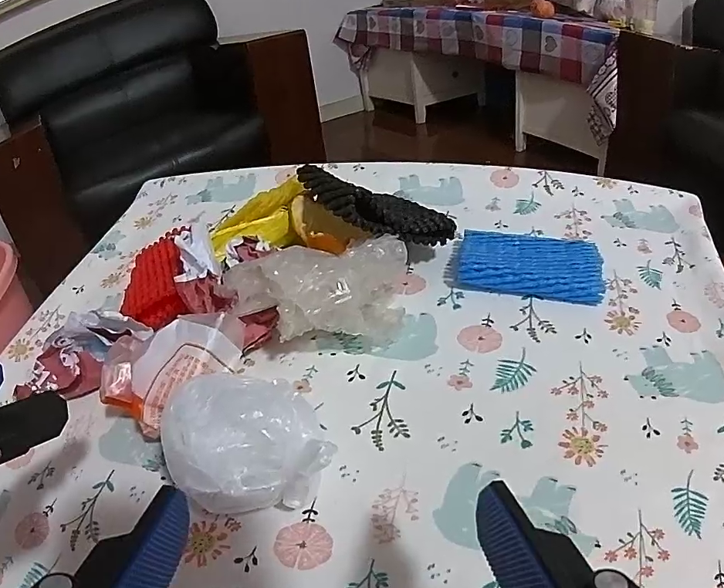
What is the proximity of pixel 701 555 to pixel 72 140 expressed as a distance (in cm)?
163.7

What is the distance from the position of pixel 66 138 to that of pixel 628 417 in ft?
5.172

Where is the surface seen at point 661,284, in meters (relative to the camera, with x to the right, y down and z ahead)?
(0.193, -0.013, 0.263)

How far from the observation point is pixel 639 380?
8.15 inches

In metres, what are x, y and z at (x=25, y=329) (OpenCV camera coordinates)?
(-0.245, 0.017, 0.285)

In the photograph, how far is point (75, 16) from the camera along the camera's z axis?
1.260 meters

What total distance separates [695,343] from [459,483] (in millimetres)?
164

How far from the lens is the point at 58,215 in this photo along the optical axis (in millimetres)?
977

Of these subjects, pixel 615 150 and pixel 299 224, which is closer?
pixel 299 224

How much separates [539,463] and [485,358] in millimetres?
65

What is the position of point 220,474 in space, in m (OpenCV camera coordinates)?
(-0.049, 0.062, 0.151)

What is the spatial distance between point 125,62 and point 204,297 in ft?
4.965

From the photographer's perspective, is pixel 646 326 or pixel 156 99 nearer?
pixel 646 326

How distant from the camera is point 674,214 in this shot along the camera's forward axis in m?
0.318

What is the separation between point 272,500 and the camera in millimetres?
159

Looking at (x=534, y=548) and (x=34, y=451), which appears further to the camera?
(x=34, y=451)

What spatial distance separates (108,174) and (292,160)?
0.516 meters

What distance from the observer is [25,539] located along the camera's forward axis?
0.534 feet

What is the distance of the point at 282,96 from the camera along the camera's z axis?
3.974 ft

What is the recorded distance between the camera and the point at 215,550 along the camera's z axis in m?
0.160

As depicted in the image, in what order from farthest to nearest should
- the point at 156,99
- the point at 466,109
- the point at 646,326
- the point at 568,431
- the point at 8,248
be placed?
the point at 466,109, the point at 156,99, the point at 8,248, the point at 646,326, the point at 568,431

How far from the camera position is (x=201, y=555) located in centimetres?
15.9

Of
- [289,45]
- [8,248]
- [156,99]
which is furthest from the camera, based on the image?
[156,99]
